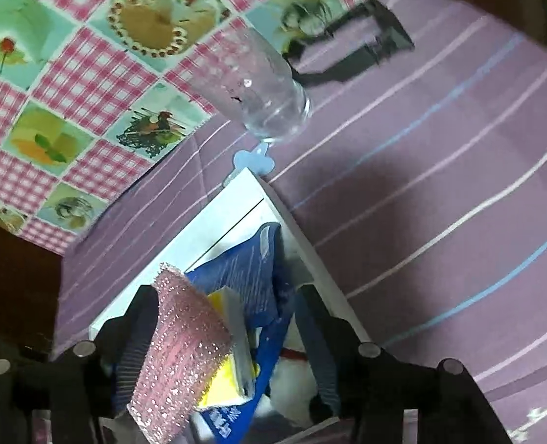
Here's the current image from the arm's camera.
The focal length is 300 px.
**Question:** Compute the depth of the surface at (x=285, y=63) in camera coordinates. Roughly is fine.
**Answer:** Somewhere near 10 inches.

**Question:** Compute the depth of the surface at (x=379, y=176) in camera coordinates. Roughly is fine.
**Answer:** Somewhere near 8 inches.

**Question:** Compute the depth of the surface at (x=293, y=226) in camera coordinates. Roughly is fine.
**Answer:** Somewhere near 8 inches.

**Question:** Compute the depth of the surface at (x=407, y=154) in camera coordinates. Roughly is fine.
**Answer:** Somewhere near 8 inches.

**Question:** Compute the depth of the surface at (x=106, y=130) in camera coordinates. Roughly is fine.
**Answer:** Somewhere near 14 inches.

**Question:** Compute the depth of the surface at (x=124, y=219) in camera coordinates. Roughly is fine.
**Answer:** Somewhere near 17 inches.

